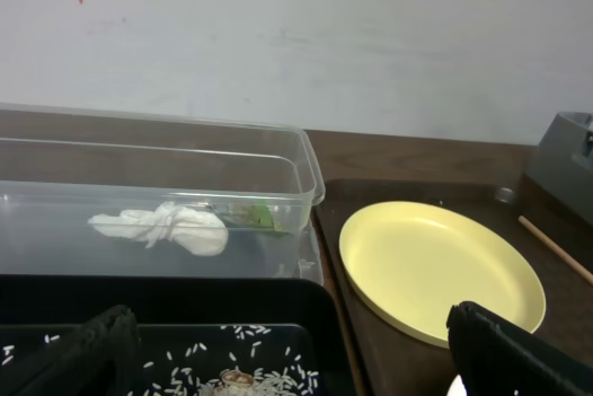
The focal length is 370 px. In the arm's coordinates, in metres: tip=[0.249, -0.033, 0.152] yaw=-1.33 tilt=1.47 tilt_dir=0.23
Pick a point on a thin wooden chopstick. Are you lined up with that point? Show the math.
Thin wooden chopstick: at (590, 278)
Going straight down, the gripper lands: below the picture
Error right in the picture ~ 0.329 m
Error up in the picture ~ 0.205 m
Picture right, in the arm's axes = (cos(yaw), sin(yaw)) = (cos(-1.33), sin(-1.33)) = (0.238, -0.971)
Picture up, in the arm's axes = (-sin(yaw), cos(yaw)) = (0.971, 0.238)
Move = error right * picture right + error up * picture up = 0.329 * (0.238, -0.971) + 0.205 * (0.971, 0.238) = (0.277, -0.271) m
Goal = tip + move = (0.249, -0.033) + (0.277, -0.271) = (0.526, -0.304) m
Length of the move = sqrt(0.277**2 + (-0.271)**2) = 0.388 m
Lined up (within 0.02 m)? 0.388 >= 0.02, so no
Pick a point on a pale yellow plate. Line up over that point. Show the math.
Pale yellow plate: at (427, 261)
Going straight down, the gripper lands: below the picture
Error right in the picture ~ 0.161 m
Error up in the picture ~ 0.212 m
Picture right, in the arm's axes = (cos(yaw), sin(yaw)) = (cos(-1.33), sin(-1.33)) = (0.238, -0.971)
Picture up, in the arm's axes = (-sin(yaw), cos(yaw)) = (0.971, 0.238)
Move = error right * picture right + error up * picture up = 0.161 * (0.238, -0.971) + 0.212 * (0.971, 0.238) = (0.244, -0.106) m
Goal = tip + move = (0.249, -0.033) + (0.244, -0.106) = (0.493, -0.139) m
Length of the move = sqrt(0.244**2 + (-0.106)**2) = 0.266 m
Lined up before the move (within 0.02 m)? 0.266 >= 0.02, so no
